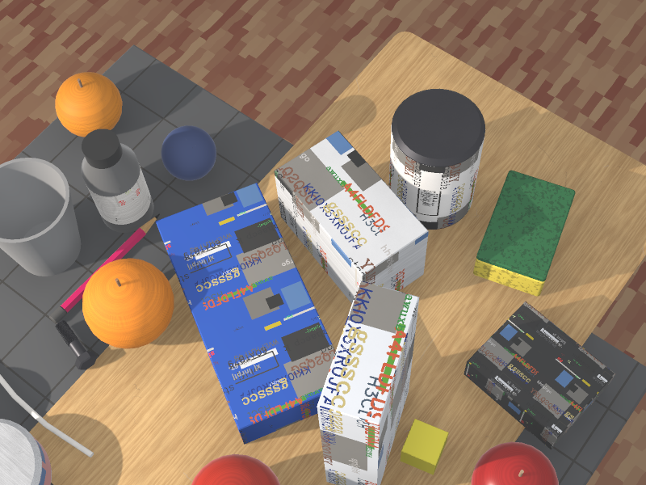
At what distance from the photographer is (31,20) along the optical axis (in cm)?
200.8

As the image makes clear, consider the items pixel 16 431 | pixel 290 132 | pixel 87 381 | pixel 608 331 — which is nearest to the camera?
pixel 16 431

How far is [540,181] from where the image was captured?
848 mm

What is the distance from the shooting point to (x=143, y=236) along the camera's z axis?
87.3cm

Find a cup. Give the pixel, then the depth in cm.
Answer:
[33,212], 87.1 cm

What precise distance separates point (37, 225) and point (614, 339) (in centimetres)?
106.8

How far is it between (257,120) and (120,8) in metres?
0.397

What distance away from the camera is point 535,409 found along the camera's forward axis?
760mm

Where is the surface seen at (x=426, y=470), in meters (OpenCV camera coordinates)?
(0.079, 0.175, 0.767)

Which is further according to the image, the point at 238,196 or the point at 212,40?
the point at 212,40

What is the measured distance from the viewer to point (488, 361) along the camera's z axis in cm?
78.0

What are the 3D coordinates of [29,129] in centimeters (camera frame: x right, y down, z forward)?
(-55.1, -21.2, 188.3)

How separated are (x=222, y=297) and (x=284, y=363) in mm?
76

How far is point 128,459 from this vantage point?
2.574 feet

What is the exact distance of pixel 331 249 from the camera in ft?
2.618

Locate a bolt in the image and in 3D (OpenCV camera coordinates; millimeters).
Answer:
[76,347], at (-201, 85, 817)

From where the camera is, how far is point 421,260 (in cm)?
82.1

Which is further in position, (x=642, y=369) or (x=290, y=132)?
(x=290, y=132)

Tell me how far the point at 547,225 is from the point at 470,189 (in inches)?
2.74
